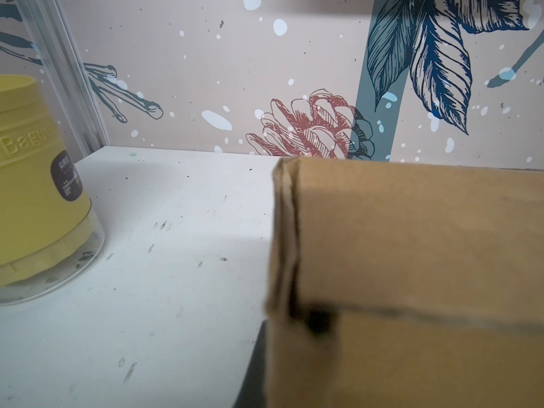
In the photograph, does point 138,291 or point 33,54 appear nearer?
point 138,291

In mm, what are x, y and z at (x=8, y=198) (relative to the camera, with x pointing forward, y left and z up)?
(168, 189, 4)

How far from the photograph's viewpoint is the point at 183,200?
1.091 ft

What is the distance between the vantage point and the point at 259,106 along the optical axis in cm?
45.8

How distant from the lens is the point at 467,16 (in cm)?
35.8

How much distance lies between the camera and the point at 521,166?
461mm

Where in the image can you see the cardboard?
(447,264)

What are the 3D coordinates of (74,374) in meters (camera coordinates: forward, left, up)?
(0.165, 0.137, -0.111)

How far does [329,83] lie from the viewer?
0.425 metres

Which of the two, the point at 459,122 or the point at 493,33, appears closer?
the point at 493,33

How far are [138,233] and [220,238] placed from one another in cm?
9.8

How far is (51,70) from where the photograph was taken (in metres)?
0.419

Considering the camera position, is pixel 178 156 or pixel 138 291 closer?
pixel 138 291

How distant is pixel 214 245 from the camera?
0.865 feet

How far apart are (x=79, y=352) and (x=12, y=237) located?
0.314 feet

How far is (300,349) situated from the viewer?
79 mm

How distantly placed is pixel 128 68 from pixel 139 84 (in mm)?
30

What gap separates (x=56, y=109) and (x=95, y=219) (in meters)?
0.340
